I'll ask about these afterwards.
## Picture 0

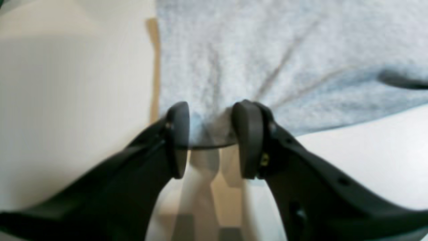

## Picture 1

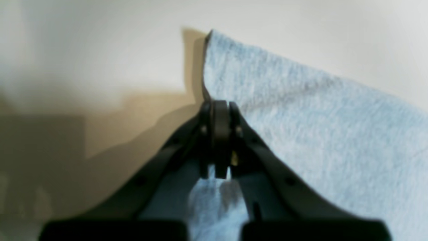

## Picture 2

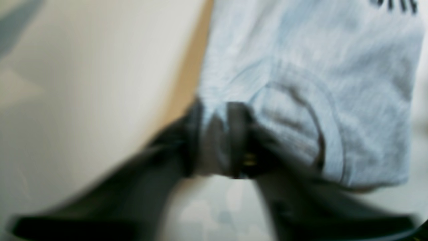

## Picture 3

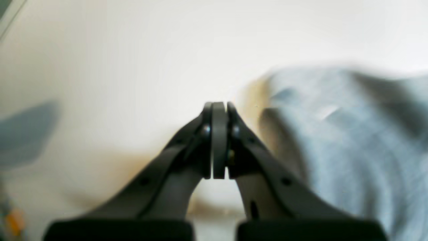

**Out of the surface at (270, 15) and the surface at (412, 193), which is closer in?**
surface at (412, 193)

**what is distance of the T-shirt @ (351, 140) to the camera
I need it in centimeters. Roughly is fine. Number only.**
16

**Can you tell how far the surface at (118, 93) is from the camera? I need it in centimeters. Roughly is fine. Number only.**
26

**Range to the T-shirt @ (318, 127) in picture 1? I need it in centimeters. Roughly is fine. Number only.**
15

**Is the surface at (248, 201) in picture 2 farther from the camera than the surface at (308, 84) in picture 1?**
yes

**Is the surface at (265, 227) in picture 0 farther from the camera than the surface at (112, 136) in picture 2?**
no

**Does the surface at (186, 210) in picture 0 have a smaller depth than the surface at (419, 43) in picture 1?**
yes

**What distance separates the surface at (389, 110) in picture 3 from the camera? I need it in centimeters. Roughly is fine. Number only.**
16

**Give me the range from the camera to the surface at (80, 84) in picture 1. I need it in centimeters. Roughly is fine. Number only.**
12

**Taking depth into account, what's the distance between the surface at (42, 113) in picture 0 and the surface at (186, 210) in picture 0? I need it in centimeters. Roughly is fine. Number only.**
18

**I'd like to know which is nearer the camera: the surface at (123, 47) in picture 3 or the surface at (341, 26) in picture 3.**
surface at (341, 26) in picture 3

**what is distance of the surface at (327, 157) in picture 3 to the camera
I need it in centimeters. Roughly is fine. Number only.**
17

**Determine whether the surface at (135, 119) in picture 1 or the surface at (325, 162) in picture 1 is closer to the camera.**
surface at (135, 119) in picture 1

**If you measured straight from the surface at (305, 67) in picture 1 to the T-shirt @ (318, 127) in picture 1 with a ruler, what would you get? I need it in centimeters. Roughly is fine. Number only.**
5

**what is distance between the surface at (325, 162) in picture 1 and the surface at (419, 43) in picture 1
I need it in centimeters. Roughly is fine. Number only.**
14

